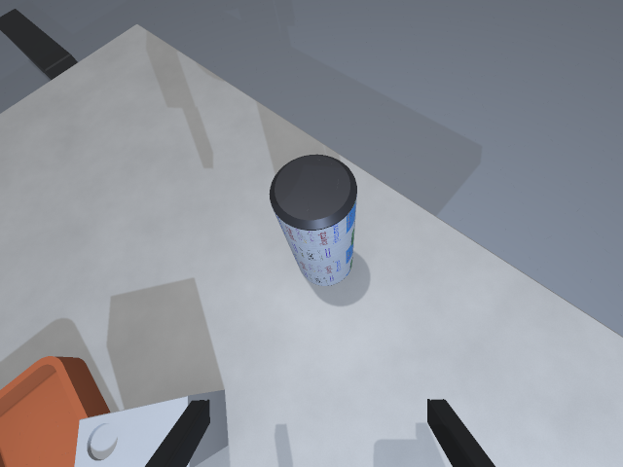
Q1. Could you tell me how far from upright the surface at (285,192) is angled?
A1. 90 degrees

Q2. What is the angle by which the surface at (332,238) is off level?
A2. 90 degrees

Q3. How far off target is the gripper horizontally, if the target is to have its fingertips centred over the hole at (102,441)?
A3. 5.7 inches

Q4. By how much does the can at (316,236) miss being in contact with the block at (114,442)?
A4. 4.6 inches

